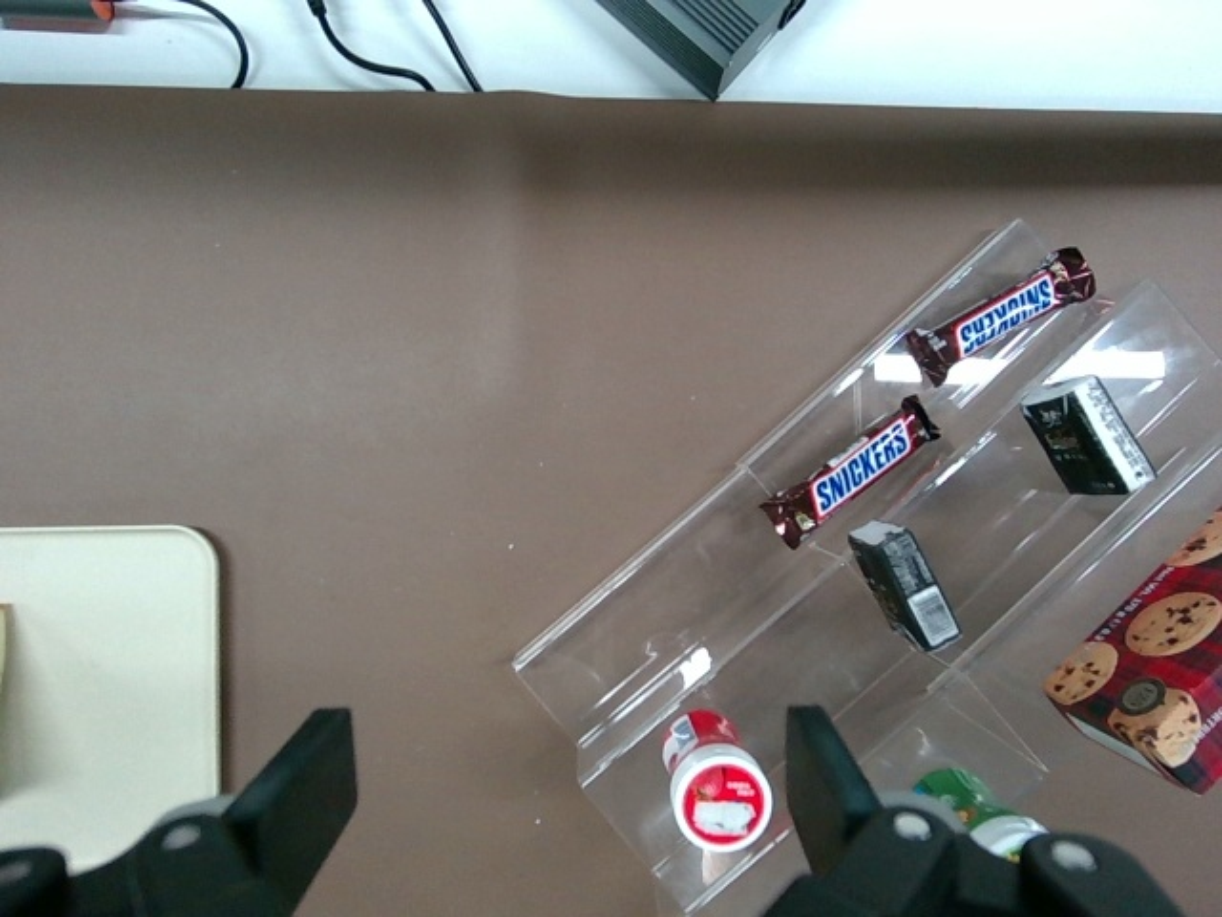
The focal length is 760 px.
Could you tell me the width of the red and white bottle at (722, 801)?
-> 2 in
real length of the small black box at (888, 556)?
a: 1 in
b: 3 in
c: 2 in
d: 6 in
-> b
